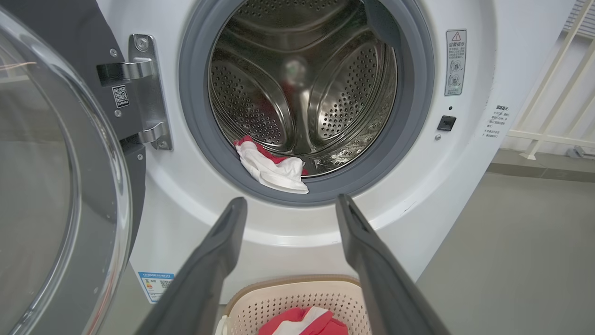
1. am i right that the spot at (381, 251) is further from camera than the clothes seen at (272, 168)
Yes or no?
no
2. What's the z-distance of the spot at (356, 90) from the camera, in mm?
548
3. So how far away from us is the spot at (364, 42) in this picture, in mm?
479
